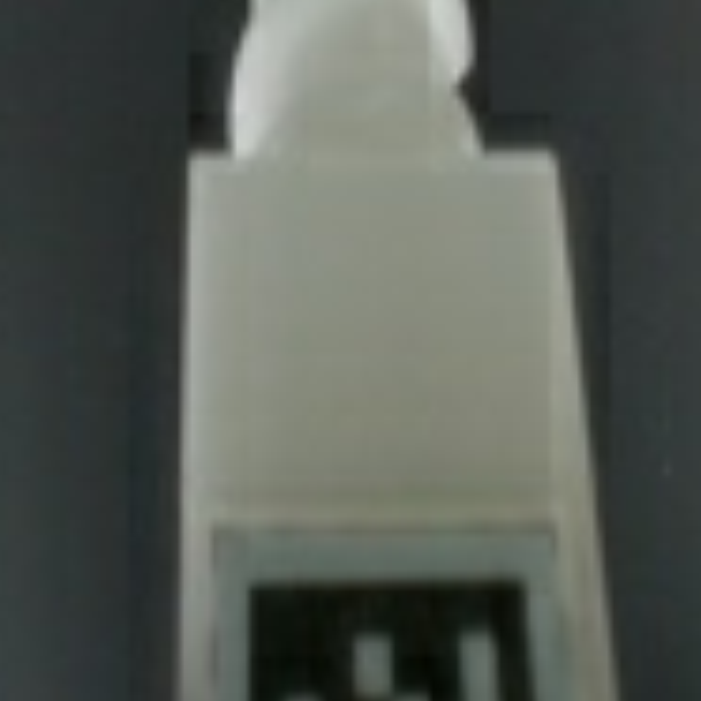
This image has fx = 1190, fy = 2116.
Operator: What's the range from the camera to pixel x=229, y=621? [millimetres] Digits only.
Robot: 78
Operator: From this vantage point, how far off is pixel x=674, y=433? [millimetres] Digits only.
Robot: 293
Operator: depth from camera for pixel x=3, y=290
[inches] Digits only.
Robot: 10.6
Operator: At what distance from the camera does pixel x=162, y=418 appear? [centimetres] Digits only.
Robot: 29.0
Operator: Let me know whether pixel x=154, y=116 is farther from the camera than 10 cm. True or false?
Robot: True
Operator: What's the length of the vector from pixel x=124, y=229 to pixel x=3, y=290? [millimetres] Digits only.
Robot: 31
